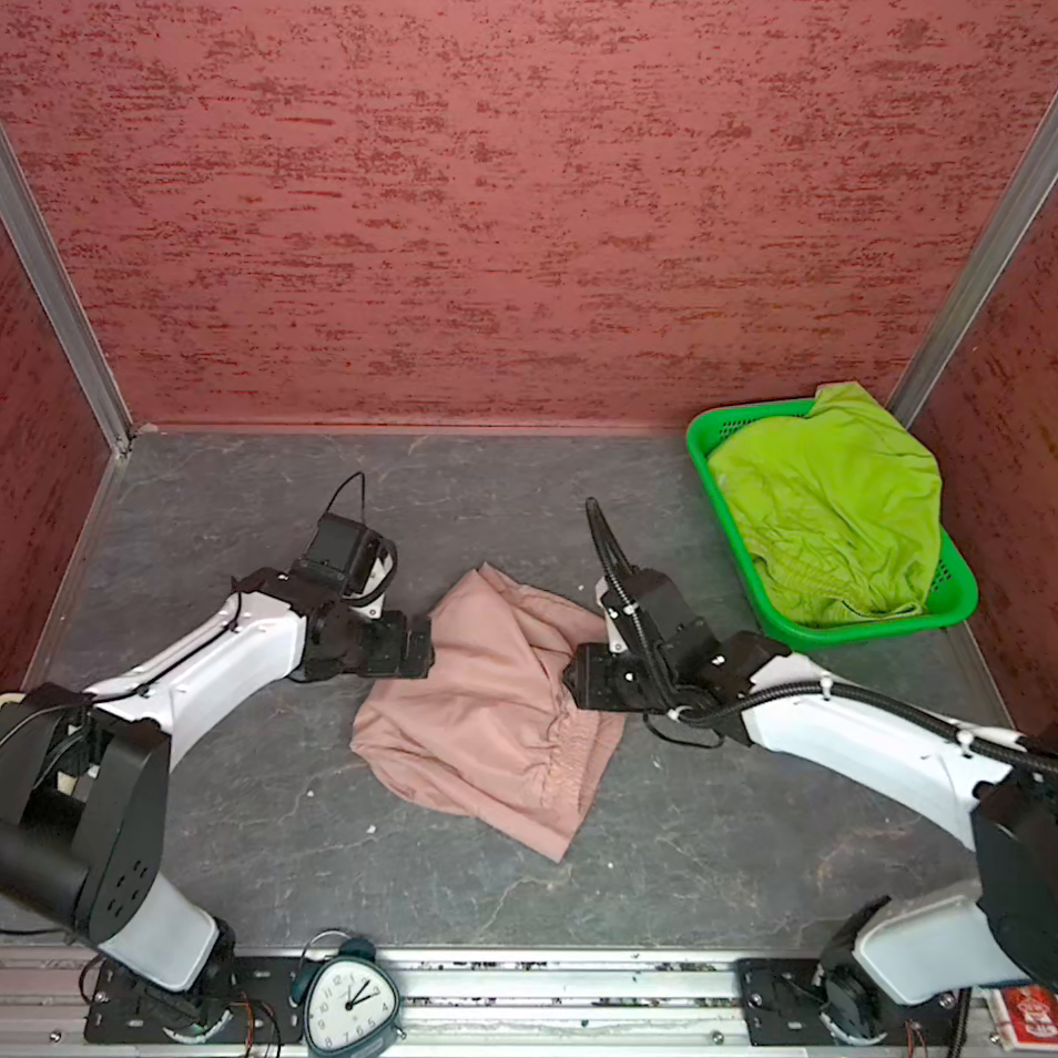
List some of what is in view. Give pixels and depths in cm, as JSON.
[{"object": "teal alarm clock", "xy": [349, 1003], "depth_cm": 71.7}, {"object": "lime green shorts", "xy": [835, 508], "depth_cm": 108.9}]
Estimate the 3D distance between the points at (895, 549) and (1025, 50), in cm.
57.3
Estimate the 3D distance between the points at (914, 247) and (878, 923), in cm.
80.7
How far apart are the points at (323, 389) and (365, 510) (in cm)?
20.7
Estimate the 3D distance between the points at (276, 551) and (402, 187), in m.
0.497
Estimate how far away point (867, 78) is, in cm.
86.4
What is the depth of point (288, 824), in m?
0.865
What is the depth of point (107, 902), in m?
0.452
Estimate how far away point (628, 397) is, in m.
1.220
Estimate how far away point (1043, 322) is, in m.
0.949
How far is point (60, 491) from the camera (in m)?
1.114
